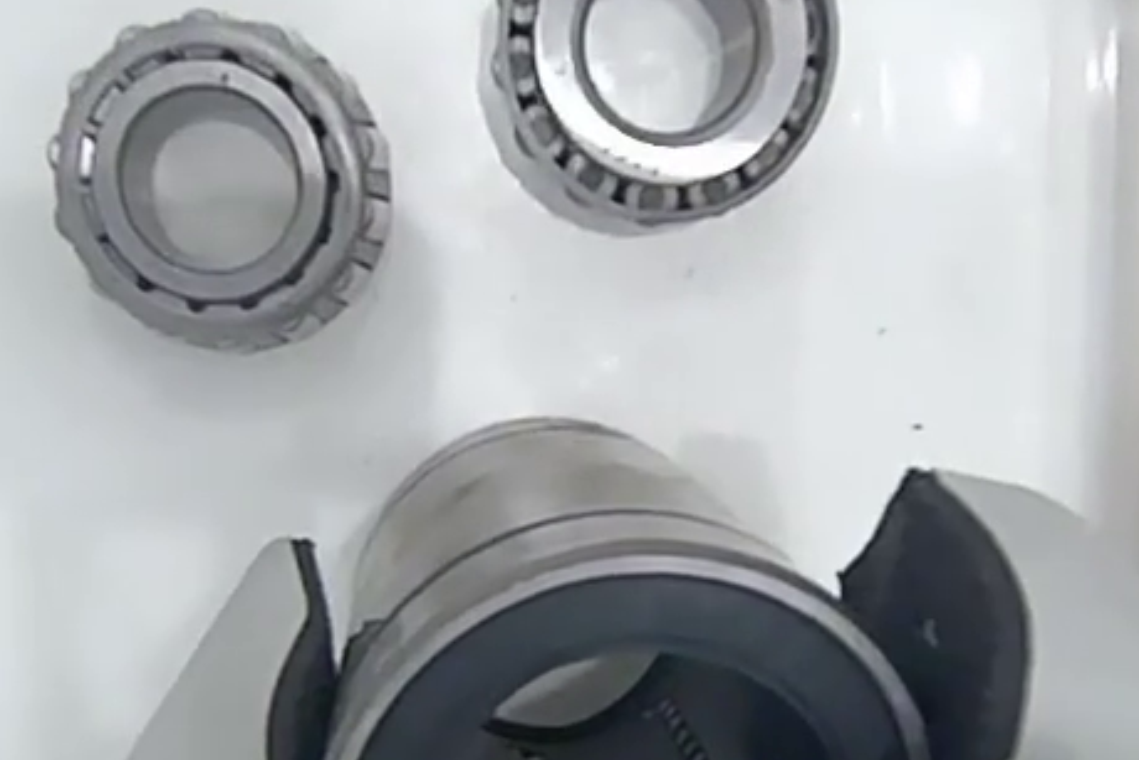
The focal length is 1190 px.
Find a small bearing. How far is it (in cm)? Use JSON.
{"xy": [246, 241], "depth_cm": 14.0}
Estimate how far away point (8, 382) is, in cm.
14.6
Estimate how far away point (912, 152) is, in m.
0.15
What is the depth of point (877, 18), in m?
0.14
